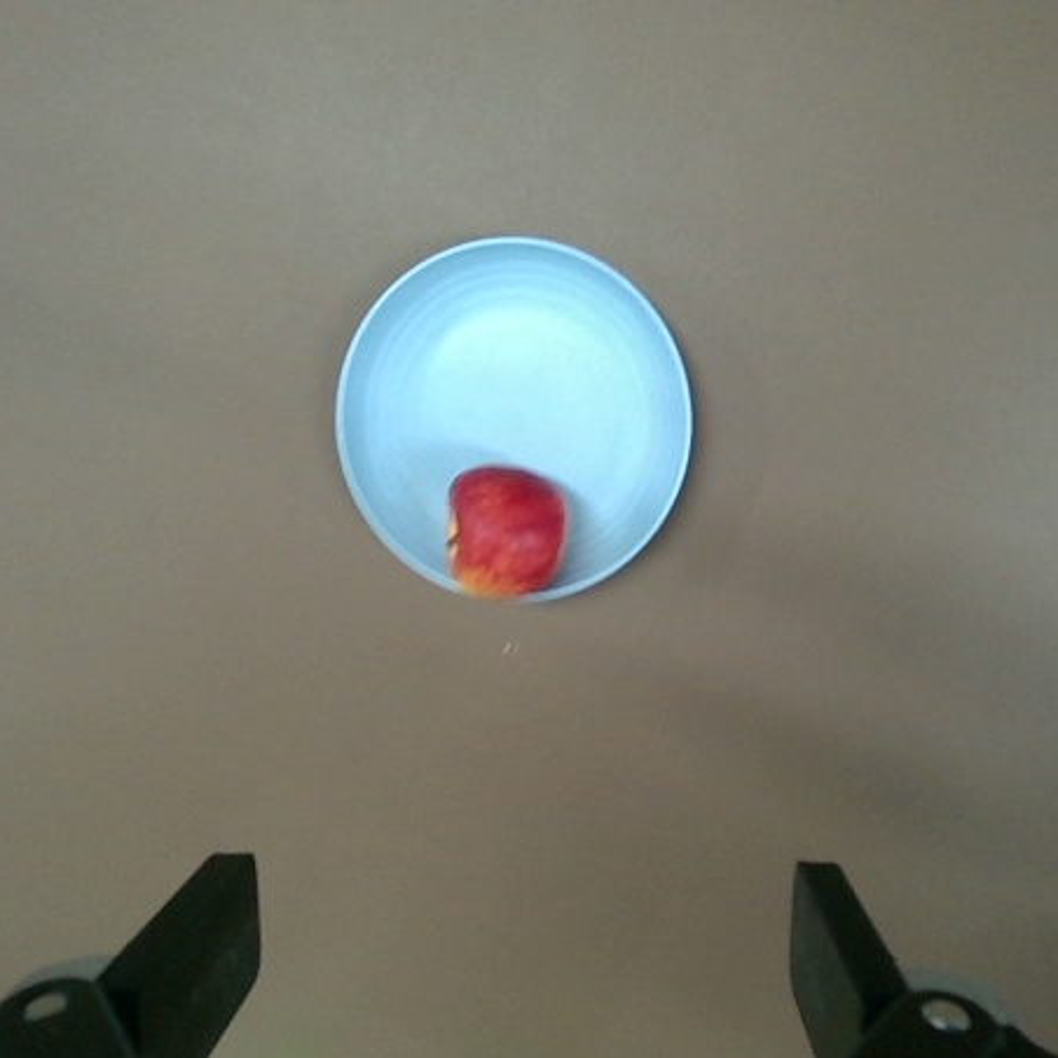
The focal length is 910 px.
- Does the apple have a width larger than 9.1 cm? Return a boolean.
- False
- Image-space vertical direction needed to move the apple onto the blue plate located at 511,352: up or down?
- Up.
